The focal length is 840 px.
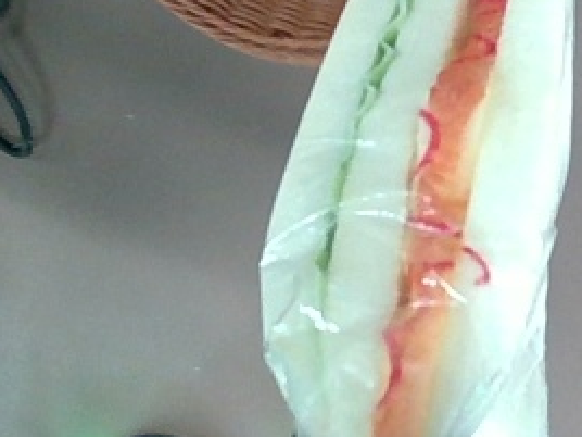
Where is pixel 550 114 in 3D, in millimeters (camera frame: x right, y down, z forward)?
(49, -20, 153)

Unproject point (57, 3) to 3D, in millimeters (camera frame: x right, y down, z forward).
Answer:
(-159, -150, 615)

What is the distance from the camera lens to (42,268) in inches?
28.72

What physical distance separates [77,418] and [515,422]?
2.303ft

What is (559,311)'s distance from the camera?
56.9cm

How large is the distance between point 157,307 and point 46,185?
0.412 ft

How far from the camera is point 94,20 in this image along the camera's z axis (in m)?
0.610

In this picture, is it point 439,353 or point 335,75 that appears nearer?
point 439,353

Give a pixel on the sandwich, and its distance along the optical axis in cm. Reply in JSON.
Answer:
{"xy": [433, 253], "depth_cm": 13.8}

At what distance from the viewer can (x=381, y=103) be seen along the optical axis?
0.162 meters

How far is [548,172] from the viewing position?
0.482 feet

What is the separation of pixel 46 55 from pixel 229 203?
0.546 ft

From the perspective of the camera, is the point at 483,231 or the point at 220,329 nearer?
the point at 483,231

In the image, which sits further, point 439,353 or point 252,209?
point 252,209

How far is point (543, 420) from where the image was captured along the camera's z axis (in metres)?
0.156

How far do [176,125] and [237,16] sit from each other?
0.126 m

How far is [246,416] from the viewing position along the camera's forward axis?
28.28 inches

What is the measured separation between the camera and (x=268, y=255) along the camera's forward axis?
0.488 ft
